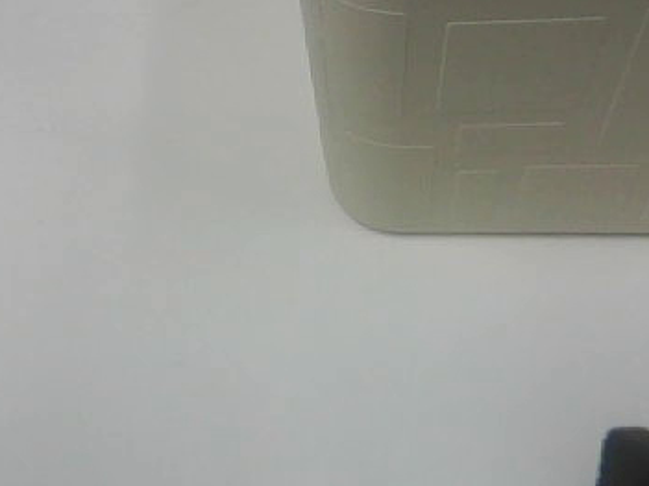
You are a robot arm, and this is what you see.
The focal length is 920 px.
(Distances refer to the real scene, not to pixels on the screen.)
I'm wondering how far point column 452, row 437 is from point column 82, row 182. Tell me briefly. Roughly 19.9 centimetres in a straight line.
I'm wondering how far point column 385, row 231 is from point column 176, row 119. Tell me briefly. Roughly 12.0 centimetres in a straight line.
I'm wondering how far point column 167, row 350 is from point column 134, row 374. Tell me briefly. Roughly 1.6 centimetres in a straight line.
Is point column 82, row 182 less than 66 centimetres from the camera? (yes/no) yes
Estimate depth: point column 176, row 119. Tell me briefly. Around 43.4 centimetres.
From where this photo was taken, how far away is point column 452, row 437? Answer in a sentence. I'd say 34.0 centimetres.
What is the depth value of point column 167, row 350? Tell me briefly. Maybe 36.3 centimetres.
